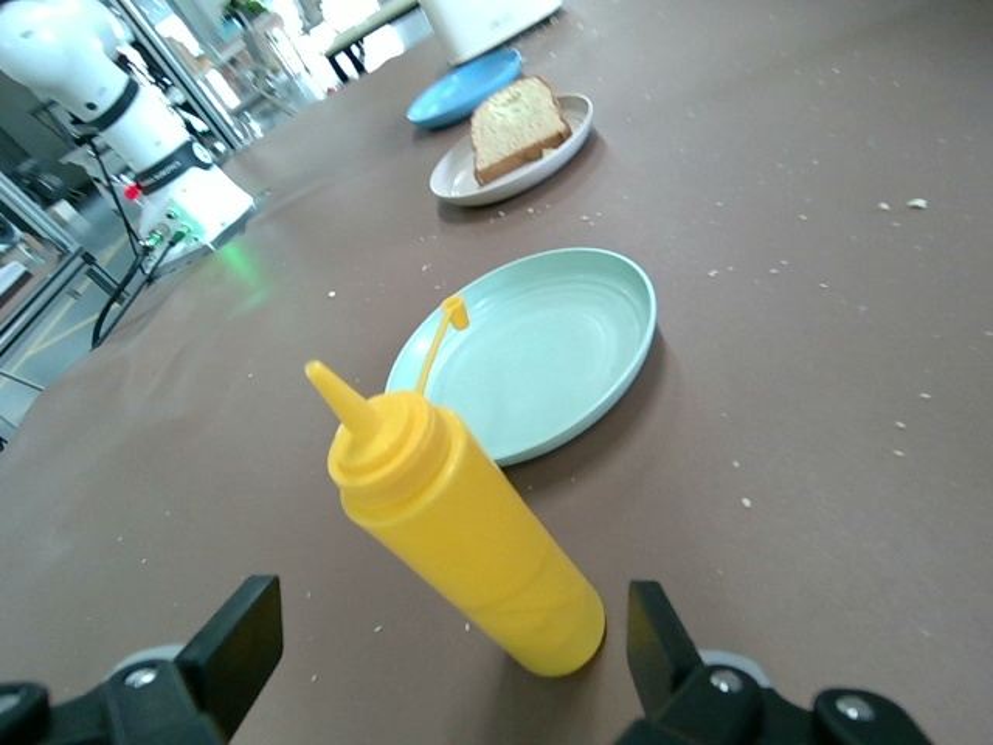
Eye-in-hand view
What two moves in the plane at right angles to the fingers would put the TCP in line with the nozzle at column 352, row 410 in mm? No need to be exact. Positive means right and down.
(-32, -48)
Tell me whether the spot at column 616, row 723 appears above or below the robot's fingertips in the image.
below
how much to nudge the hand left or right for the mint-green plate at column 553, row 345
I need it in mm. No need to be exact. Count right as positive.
50
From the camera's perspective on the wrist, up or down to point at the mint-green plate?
up
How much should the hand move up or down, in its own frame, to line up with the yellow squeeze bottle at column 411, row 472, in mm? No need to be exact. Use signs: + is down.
-30
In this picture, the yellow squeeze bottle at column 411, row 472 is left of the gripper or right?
left
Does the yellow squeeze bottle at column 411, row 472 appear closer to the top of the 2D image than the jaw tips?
yes
